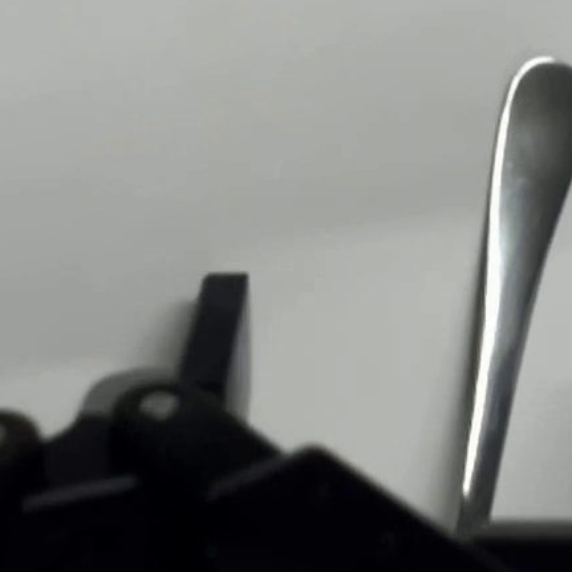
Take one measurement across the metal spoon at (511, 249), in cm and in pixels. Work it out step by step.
Physical span ≈ 7.6 cm
Endpoints: (464, 434), (559, 61)
Span in the image = sqrt((559 - 464)^2 + (434 - 61)^2) = 385 px
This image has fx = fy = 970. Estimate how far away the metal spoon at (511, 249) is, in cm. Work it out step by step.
Depth = focal length * physical span / span in the image = 970 * 7.6 / 385 = 19.1 cm
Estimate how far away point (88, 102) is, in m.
0.163
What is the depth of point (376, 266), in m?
0.177
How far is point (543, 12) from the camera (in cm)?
19.6
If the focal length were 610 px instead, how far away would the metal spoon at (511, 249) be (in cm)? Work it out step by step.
Depth = focal length * physical span / span in the image = 610 * 7.6 / 385 = 12.0 cm
